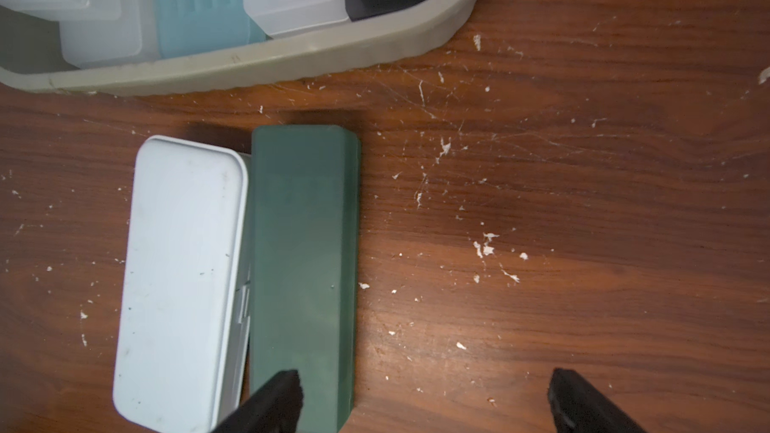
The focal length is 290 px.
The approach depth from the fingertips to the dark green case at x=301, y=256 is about 0.100 meters.
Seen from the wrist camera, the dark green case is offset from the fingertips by 0.074 meters left.
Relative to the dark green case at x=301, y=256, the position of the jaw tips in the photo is lower.
